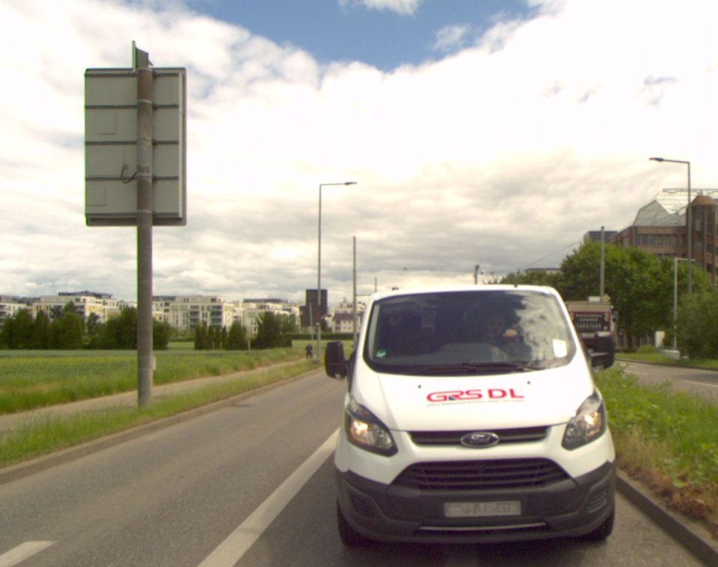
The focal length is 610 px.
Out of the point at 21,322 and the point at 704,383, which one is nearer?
the point at 704,383

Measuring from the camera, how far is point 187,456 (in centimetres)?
890

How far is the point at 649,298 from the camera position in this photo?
66676 mm

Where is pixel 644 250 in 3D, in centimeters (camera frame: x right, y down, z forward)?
(3585, -416, 7257)

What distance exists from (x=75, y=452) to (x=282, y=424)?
3.93 meters

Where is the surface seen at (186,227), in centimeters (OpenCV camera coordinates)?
(-370, -118, 1434)

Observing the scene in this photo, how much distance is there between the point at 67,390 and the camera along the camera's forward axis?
2225 cm

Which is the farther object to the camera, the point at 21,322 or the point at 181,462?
the point at 21,322

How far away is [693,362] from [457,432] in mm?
26796

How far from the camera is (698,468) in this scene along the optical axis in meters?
5.30

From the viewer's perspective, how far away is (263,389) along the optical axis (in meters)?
17.9

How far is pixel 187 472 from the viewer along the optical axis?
25.9 feet

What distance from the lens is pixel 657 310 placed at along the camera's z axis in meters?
63.7

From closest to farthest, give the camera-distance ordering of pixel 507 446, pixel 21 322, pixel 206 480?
pixel 507 446 < pixel 206 480 < pixel 21 322

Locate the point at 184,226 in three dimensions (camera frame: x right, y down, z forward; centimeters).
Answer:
(-370, -119, 1423)

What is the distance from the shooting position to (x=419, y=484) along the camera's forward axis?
344cm

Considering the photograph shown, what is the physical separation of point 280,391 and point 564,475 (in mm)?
15326

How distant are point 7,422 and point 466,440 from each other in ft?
57.9

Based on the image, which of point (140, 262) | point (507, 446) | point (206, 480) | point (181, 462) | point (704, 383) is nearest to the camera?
point (507, 446)

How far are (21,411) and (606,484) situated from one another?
64.9ft

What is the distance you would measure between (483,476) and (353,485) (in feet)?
2.59

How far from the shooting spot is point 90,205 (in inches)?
564
